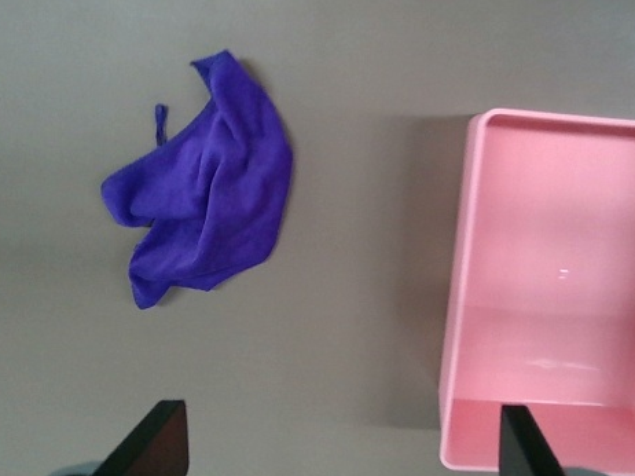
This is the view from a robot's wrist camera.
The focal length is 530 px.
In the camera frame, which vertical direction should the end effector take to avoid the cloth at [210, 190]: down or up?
Down.
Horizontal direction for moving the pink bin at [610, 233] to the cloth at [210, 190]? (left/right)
Left.
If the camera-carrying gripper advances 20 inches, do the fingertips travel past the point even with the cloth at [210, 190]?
Yes.
